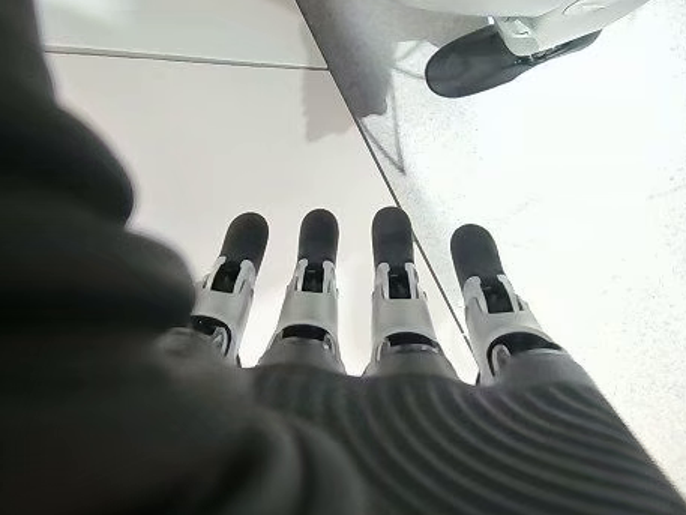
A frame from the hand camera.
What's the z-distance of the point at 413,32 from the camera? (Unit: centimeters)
The point at 413,32 lies at roughly 53.3 cm from the camera.
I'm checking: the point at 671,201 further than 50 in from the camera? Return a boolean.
False
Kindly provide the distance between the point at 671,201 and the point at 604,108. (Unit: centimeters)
The estimated distance from the point at 604,108 to the point at 671,201 is 13.2 cm.
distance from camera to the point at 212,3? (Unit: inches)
In camera coordinates, the point at 212,3 has a depth of 12.3 in.
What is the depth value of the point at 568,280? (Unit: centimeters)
From the lens, the point at 568,280 is about 56.8 cm away.
